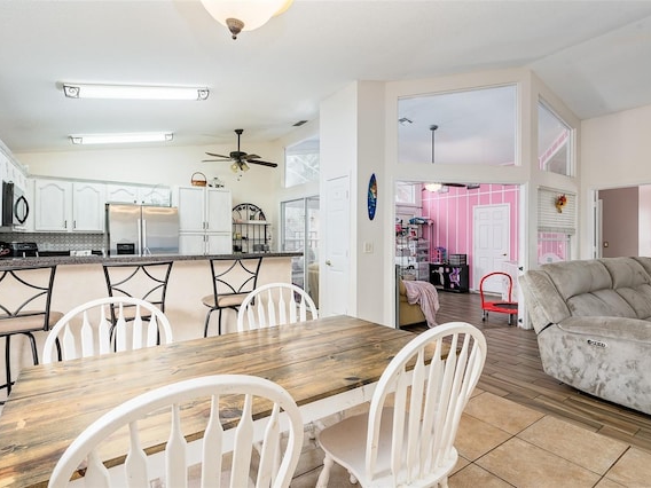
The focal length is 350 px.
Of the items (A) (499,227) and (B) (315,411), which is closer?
(B) (315,411)

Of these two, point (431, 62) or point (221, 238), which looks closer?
point (431, 62)

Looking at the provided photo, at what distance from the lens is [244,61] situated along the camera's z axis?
10.7 feet

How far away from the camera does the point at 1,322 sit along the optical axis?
2.02 metres

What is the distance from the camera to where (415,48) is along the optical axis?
11.4ft

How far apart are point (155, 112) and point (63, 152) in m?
2.40

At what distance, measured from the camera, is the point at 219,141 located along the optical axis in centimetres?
639

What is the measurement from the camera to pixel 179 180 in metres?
6.34

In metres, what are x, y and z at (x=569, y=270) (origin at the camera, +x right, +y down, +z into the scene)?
(2.20, 0.24, 3.19)

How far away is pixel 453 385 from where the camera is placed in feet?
3.87

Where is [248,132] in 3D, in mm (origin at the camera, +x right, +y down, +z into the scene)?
(-1326, -1916, 6027)

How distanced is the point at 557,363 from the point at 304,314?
2.26 metres

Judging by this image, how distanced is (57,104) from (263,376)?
13.3ft

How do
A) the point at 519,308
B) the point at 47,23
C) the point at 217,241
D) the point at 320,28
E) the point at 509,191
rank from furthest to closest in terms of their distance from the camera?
the point at 509,191, the point at 217,241, the point at 519,308, the point at 320,28, the point at 47,23

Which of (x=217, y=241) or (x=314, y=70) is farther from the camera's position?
(x=217, y=241)

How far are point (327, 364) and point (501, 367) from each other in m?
2.72

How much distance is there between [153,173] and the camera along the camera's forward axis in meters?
6.12

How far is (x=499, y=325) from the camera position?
4.95 meters

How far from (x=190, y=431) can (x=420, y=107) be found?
15.7 ft

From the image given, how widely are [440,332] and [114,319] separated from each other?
2.23m

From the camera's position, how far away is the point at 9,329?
200cm

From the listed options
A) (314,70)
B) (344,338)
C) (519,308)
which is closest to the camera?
(344,338)

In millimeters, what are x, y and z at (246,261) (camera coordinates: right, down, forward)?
(-752, 170, 3371)
